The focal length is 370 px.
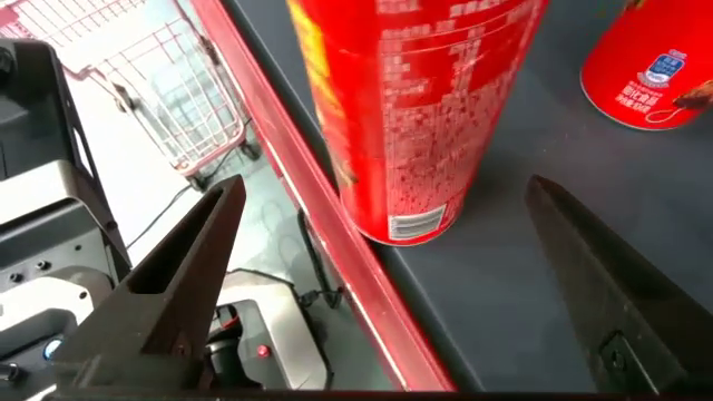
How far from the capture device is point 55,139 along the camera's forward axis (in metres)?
0.409

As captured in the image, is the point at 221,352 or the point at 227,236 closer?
the point at 227,236

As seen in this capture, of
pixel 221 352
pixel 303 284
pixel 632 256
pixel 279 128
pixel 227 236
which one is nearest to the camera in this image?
pixel 632 256

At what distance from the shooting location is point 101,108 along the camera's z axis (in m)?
1.586

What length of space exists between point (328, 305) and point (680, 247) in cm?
96.2

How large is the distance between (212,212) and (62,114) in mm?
462

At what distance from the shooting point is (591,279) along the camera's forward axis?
0.088 m

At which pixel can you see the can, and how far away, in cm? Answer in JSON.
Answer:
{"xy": [412, 113], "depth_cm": 8.9}

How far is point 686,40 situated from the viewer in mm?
151

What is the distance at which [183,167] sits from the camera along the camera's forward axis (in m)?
1.341

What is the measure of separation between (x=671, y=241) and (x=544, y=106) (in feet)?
0.306

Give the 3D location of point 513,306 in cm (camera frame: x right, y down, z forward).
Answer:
(7.4, 4.9, 17.0)

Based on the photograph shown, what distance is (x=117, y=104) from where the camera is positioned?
1.532m

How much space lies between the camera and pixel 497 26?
7.0cm

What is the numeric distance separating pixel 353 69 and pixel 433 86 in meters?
0.018

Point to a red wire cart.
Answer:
[145,67]

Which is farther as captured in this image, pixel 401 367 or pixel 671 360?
pixel 401 367

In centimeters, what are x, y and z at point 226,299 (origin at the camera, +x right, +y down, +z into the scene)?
(-33.7, 25.7, 96.6)

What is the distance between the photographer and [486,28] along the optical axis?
0.070 m
